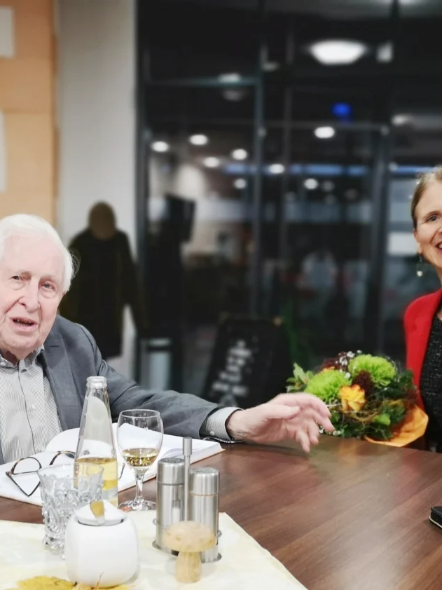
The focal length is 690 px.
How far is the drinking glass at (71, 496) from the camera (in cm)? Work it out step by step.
Edge pixels: (61, 464), (61, 555)
Actual size ~ 14.8 cm
Size in pixels = 555 - 464 = 91 px
Distance from the camera = focal length * actual size / size in pixels = 690 * 14.8 / 91 = 112.2 cm
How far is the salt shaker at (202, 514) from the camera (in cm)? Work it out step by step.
Edge pixels: (204, 467), (205, 563)
Actual size ~ 15.3 cm
Size in pixels = sqrt((205 - 204)**2 + (563 - 467)**2) = 96 px
Distance from the camera = focal length * actual size / size in pixels = 690 * 15.3 / 96 = 110.0 cm
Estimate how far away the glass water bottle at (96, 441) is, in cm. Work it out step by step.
Edge pixels: (93, 376), (103, 499)
Actual size ~ 22.4 cm
Size in pixels = sqrt((103 - 93)**2 + (499 - 376)**2) = 123 px
Distance from the camera = focal length * actual size / size in pixels = 690 * 22.4 / 123 = 125.7 cm
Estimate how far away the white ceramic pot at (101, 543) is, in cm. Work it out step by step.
Edge pixels: (101, 501), (101, 586)
Actual size ~ 12.3 cm
Size in pixels = 586 - 501 = 85 px
Distance from the camera = focal length * actual size / size in pixels = 690 * 12.3 / 85 = 99.8 cm
